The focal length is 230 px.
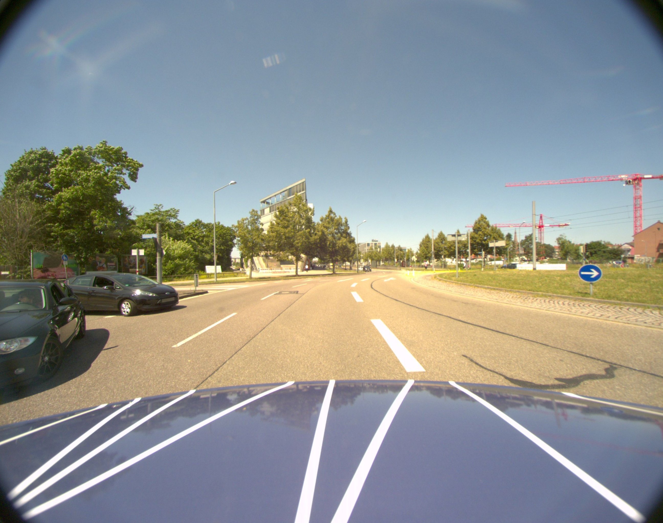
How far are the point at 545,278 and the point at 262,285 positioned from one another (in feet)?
67.7

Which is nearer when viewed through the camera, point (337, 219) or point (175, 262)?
point (175, 262)

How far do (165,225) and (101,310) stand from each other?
48201 mm

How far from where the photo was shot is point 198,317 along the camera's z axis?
25.0 feet

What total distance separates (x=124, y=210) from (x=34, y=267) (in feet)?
27.9

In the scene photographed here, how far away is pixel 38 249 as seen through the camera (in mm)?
22614

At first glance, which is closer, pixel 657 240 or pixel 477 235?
pixel 477 235

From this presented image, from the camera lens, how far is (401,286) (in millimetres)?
15268

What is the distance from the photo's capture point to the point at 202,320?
7306mm

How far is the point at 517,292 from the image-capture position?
9746mm

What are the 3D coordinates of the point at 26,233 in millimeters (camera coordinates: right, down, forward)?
(-30268, -2985, 23011)

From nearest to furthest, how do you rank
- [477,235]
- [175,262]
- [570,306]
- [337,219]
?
[570,306], [175,262], [337,219], [477,235]

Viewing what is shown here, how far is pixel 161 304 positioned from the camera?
798 cm

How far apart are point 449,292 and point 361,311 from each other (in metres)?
6.00

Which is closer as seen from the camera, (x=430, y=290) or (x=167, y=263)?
(x=430, y=290)

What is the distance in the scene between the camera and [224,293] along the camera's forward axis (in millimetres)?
14549

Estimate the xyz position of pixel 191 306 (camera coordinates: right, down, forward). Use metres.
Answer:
(-5.98, 1.81, 9.85)

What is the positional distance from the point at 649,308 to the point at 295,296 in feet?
39.3

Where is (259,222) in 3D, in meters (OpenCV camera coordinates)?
(-9.21, -5.24, 29.29)

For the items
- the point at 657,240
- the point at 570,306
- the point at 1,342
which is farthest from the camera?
the point at 657,240

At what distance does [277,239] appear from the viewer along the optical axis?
111 feet

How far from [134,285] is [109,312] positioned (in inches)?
66.1

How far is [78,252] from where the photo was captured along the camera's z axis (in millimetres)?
24003
